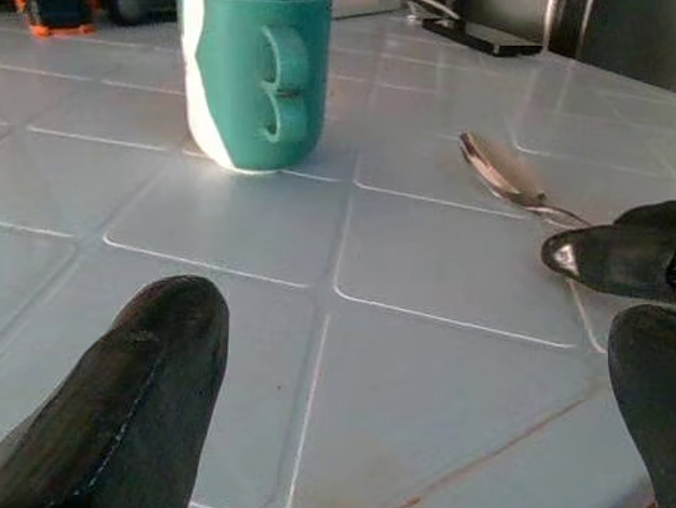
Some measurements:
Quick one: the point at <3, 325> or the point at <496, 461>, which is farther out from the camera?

It's the point at <3, 325>.

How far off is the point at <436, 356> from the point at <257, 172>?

Approximately 6.5 inches.

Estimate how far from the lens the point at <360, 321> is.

Close to 9.2 inches.

